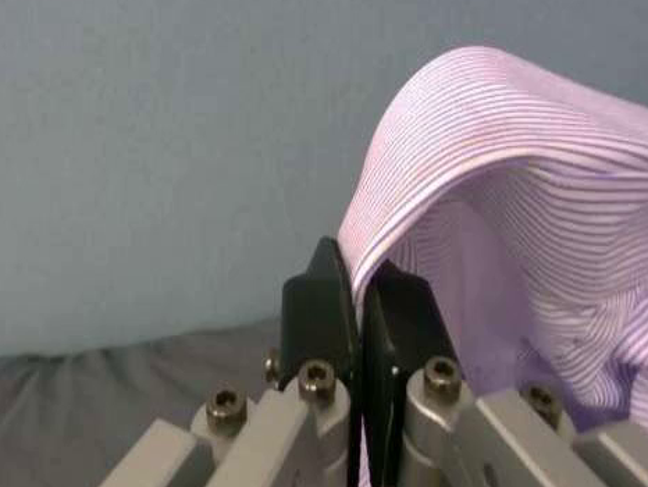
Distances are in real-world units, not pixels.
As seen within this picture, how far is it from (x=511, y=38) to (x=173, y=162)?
284 mm

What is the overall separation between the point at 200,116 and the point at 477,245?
280 mm

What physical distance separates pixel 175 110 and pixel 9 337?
0.307 metres

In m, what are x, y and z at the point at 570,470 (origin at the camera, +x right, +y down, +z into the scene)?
(0.038, 0.026, 0.069)

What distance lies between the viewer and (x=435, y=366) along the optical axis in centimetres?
9.6

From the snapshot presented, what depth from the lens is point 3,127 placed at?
370 mm

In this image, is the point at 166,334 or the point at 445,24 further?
the point at 166,334

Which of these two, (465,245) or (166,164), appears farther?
(166,164)

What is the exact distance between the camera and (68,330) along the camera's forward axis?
1.579 feet

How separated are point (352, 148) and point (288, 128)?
0.056m

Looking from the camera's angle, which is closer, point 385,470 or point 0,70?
point 385,470

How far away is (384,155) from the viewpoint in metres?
0.135

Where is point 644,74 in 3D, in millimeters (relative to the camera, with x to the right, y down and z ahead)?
(253, -100, 371)

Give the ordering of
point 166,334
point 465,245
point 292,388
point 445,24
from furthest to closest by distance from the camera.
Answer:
point 166,334
point 445,24
point 465,245
point 292,388

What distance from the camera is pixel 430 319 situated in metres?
0.109

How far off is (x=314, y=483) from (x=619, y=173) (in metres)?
0.098

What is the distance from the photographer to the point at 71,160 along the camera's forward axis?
15.24 inches

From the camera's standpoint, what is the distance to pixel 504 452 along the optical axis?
0.075 m

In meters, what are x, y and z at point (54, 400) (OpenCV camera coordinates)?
(-0.273, 0.119, 0.437)

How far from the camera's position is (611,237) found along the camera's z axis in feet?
0.425

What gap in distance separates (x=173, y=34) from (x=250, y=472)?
325 mm

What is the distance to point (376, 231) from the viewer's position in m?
0.121

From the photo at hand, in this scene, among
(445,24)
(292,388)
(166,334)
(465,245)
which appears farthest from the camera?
(166,334)
